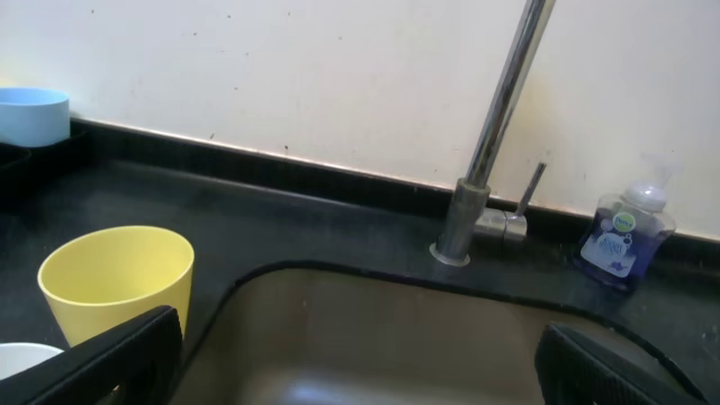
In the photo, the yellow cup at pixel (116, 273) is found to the left of the gripper.
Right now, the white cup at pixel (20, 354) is 10.4 inches from the gripper tips.
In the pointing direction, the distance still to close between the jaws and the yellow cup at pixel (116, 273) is 4.9 inches.
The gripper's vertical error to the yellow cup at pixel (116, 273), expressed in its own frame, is 3.5 inches down.
